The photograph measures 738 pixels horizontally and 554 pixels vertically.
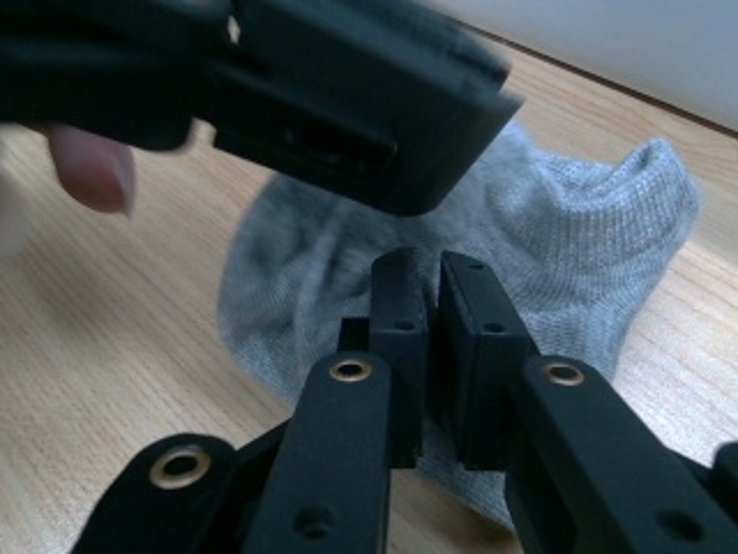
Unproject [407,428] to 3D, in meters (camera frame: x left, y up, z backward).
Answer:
(-0.006, -0.022, -0.074)

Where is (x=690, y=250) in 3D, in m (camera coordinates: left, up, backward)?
(-0.082, 0.007, -0.125)

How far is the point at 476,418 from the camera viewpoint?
7.3 cm

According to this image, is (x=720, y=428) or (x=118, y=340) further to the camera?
(x=118, y=340)

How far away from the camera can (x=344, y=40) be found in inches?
2.71

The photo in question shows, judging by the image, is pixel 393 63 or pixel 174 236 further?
pixel 174 236

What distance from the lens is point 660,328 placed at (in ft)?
0.370

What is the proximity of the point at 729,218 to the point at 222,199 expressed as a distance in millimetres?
140

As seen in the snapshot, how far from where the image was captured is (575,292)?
101mm

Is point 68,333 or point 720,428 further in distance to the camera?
point 68,333

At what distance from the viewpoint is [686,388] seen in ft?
0.350

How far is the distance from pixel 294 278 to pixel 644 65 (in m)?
0.124

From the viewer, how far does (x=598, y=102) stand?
0.514 ft

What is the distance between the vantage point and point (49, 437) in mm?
114

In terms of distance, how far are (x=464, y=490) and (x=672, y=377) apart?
59mm

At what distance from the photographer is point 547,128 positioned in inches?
6.00

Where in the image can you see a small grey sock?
(586, 229)

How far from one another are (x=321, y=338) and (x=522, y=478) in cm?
4.4
